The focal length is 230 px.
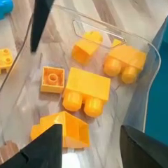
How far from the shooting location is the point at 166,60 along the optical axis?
45.7 centimetres

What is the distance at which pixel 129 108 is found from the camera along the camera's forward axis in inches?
14.41

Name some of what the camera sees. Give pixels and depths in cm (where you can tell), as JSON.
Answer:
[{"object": "small yellow brick", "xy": [1, 59], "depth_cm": 33.1}, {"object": "clear plastic container", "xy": [56, 45]}]

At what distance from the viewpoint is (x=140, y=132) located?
9.6 centimetres

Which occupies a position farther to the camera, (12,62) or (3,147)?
(12,62)

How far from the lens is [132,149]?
0.089 metres

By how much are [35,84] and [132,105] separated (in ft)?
0.508

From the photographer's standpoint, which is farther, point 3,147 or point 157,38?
point 157,38

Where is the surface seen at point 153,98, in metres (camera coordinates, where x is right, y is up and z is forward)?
(0.120, -0.025, 0.401)

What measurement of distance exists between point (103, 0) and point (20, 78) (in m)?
0.265

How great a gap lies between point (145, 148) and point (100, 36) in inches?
13.30

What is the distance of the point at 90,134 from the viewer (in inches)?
13.08

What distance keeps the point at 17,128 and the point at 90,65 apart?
0.542ft

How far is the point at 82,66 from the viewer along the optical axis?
1.281 ft

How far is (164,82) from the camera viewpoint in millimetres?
427

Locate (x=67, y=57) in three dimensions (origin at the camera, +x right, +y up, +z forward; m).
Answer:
(-0.029, 0.046, 0.392)

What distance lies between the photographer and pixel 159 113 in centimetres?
38.8

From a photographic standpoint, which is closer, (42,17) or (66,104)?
(42,17)
